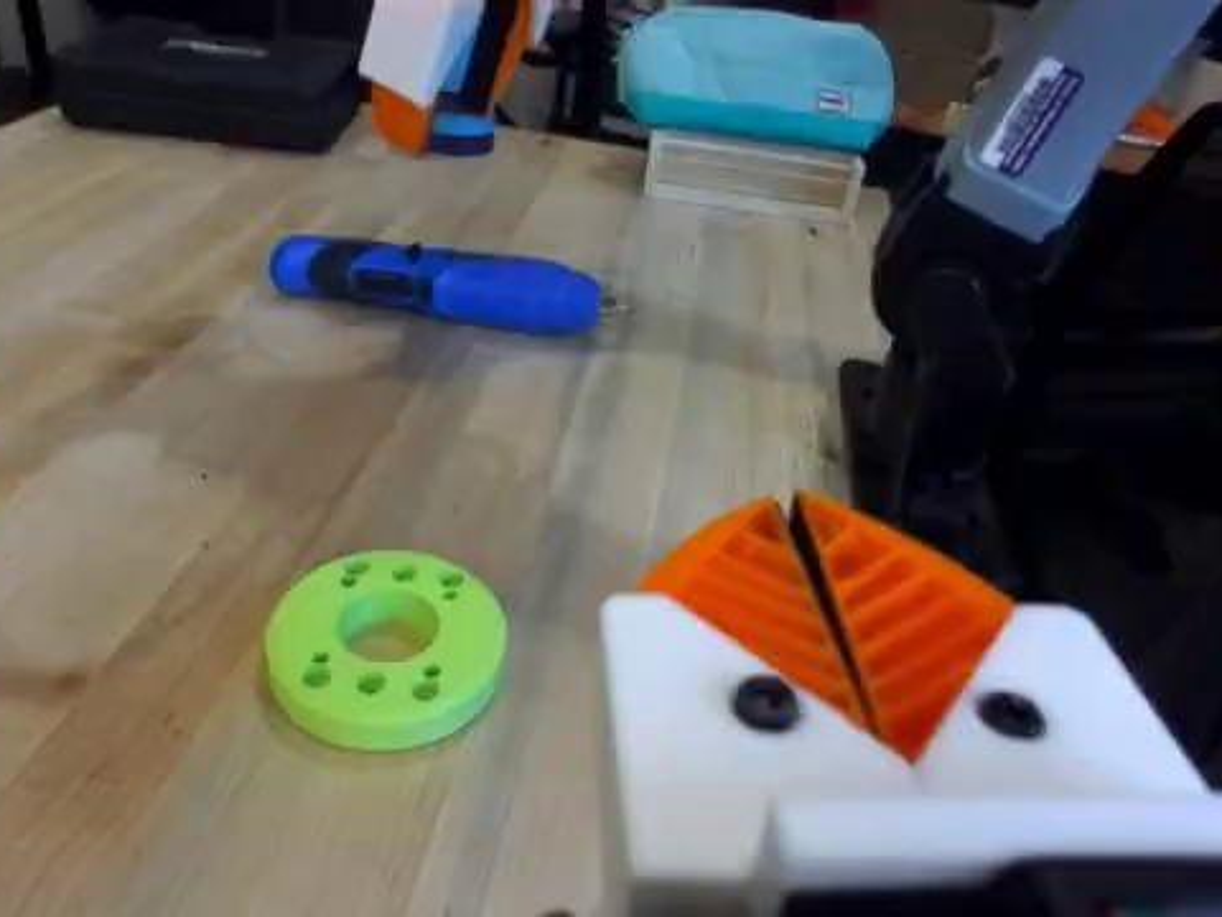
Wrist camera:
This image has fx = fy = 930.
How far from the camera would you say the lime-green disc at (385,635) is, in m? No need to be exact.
I'd say 0.36 m.
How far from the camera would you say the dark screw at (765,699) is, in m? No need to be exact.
I'd say 0.12 m.
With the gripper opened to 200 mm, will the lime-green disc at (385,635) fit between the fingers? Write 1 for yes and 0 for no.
1
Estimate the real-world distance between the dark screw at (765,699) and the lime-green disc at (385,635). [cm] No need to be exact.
I'd say 27 cm.
